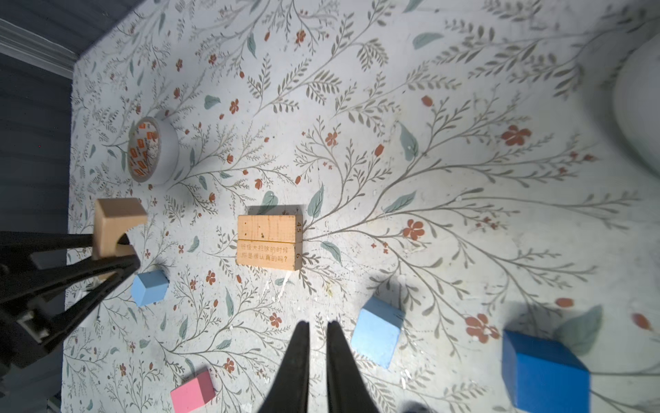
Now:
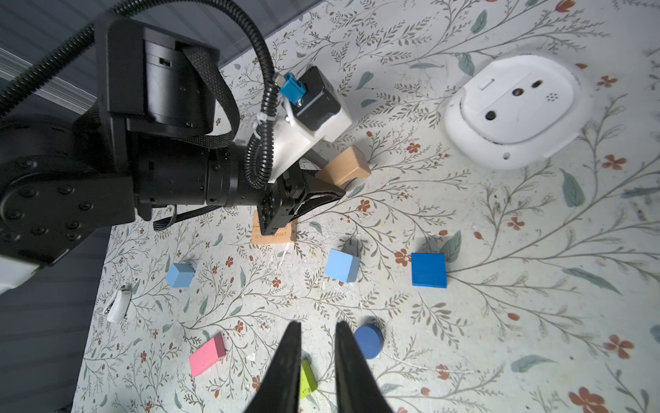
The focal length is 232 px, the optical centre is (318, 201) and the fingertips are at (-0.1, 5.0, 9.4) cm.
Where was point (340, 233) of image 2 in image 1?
[371, 267]
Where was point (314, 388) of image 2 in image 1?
out of view
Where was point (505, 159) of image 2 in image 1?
out of view
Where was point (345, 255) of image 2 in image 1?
[384, 323]
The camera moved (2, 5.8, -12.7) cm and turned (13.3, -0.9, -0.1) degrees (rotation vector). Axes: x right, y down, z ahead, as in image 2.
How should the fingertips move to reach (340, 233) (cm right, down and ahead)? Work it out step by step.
Same point in image 1: (371, 267)
Lens distortion: small
With the camera's turn undone = (371, 267) rotated by (-13.3, 0.9, 0.1) degrees = (380, 331)
Shift in y = 331 - 233 = 98 px
Pixels from centre = 331 - 201 = 130 px
Depth = (focal length · move down - pixels from centre · move ahead) / shift = (232 · 5.8 - 130 · (-12.7)) / 98 = (1345.6 - (-1651)) / 98 = 2996.6 / 98 = 30.6 cm
Right of the camera ≈ 2.9 cm
Down from the camera ≈ 3.9 cm
From the fingertips = (right, down, depth) - fingertips = (2.9, 3.9, 30.6) - (-0.1, 5.0, 9.4) = (3.0, -1.1, 21.2) cm
Between the fingers? no
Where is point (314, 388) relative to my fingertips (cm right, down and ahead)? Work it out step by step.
Same point in image 1: out of view, so can't triangulate
Depth by eye ≈ 26.7 cm
Right of the camera ≈ -0.5 cm
Down from the camera ≈ 20.2 cm
From the fingertips = (right, down, depth) - fingertips = (-0.5, 20.2, 26.7) - (-0.1, 5.0, 9.4) = (-0.4, 15.2, 17.3) cm
Between the fingers? no
